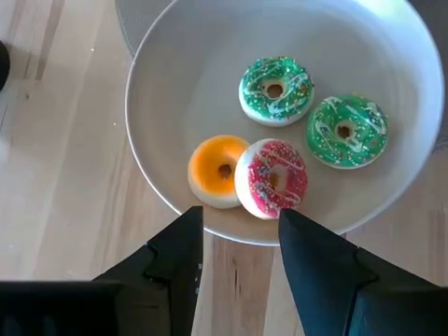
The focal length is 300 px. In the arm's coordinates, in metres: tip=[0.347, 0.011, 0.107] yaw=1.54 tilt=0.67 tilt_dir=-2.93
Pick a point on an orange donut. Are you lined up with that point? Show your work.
Orange donut: pixel (220, 171)
Where the gripper would land, going straight down: (259, 238)
Offset right in the image ≈ -0.024 m
Offset up in the image ≈ 0.043 m
Image right, in the arm's axes = (cos(yaw), sin(yaw)) = (cos(1.54), sin(1.54)) = (0.031, 1.000)
Image up, in the arm's axes = (-sin(yaw), cos(yaw)) = (-1.000, 0.031)
Move = offset right · image right + offset up · image up = -0.024 · (0.031, 1.000) + 0.043 · (-1.000, 0.031) = (-0.044, -0.023) m
New position = tip + move = (0.347, 0.011) + (-0.044, -0.023) = (0.303, -0.012) m
Length of the move = √((-0.044)² + (-0.023)²) = 0.050 m
Lined up (within 0.02 m)? 0.050 ≥ 0.02, so no
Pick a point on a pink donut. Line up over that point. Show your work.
Pink donut: pixel (273, 177)
Where the gripper would land, going straight down: (259, 238)
Offset right in the image ≈ 0.009 m
Offset up in the image ≈ 0.033 m
Image right, in the arm's axes = (cos(yaw), sin(yaw)) = (cos(1.54), sin(1.54)) = (0.031, 1.000)
Image up, in the arm's axes = (-sin(yaw), cos(yaw)) = (-1.000, 0.031)
Move = offset right · image right + offset up · image up = 0.009 · (0.031, 1.000) + 0.033 · (-1.000, 0.031) = (-0.033, 0.010) m
New position = tip + move = (0.347, 0.011) + (-0.033, 0.010) = (0.314, 0.021) m
Length of the move = √((-0.033)² + 0.010²) = 0.034 m
Already lined up (within 0.02 m)? 0.034 ≥ 0.02, so no
